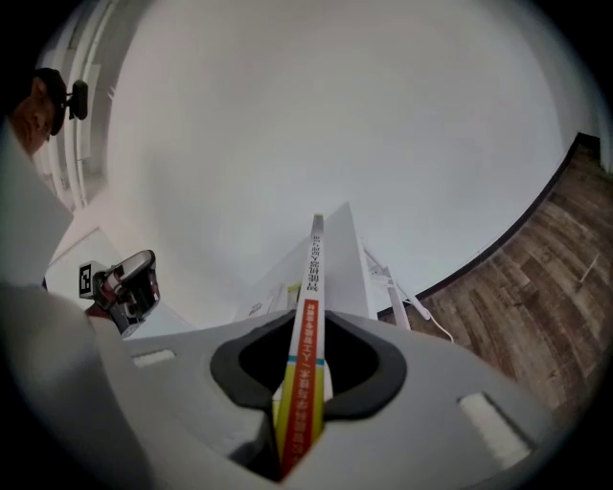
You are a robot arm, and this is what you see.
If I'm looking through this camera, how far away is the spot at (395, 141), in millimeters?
Around 336 millimeters.

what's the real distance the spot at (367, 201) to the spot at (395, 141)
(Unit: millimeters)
That's roughly 214 millimeters.

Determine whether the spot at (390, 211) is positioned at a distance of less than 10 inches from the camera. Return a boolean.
False

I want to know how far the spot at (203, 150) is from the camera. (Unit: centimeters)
44.8 centimeters from the camera.

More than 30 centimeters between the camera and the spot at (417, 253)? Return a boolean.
True

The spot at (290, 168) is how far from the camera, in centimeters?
Somewhere near 45.8 centimeters.

